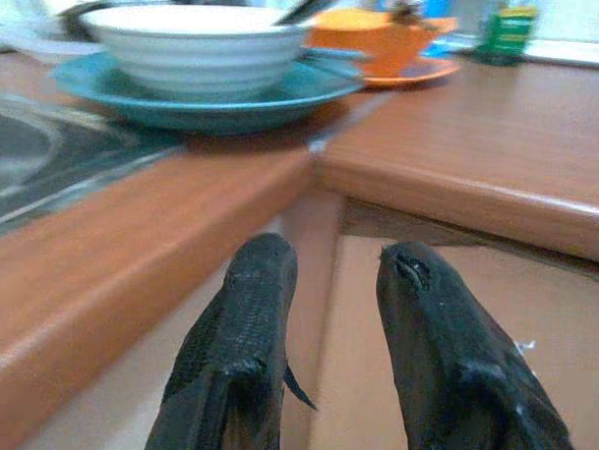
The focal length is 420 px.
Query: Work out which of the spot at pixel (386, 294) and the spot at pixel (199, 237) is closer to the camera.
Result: spot at pixel (386, 294)
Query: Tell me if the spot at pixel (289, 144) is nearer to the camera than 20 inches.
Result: yes
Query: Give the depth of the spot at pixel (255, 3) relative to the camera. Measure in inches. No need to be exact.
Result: 26
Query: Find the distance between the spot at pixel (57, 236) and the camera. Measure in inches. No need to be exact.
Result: 7
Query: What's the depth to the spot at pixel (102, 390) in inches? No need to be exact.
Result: 6
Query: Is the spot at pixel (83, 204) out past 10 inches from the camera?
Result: no
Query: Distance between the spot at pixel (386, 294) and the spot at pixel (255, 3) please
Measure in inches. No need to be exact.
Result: 27
